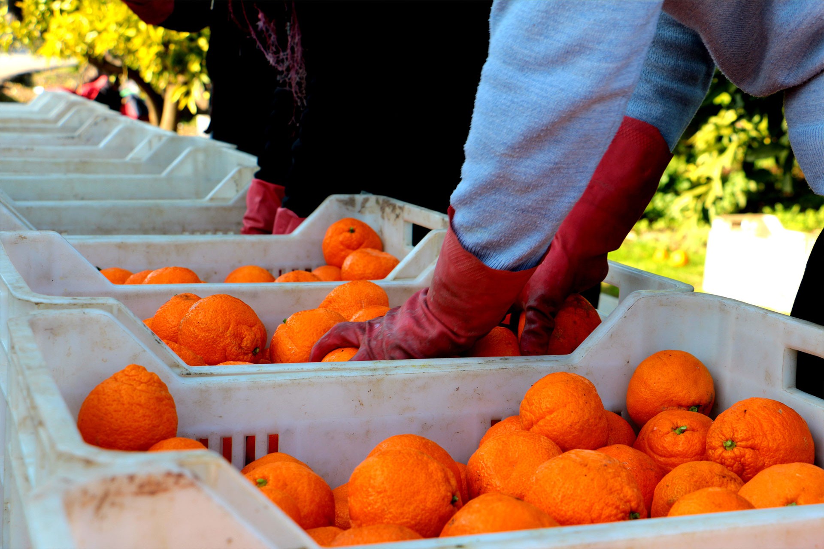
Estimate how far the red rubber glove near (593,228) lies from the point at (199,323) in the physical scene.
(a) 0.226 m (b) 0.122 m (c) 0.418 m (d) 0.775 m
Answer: c
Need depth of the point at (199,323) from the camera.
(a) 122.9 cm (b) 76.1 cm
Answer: a
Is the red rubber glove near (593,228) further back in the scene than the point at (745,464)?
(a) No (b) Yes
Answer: b
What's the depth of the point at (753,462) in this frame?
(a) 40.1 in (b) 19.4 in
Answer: a
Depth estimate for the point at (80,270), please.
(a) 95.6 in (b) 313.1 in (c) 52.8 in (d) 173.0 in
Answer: c
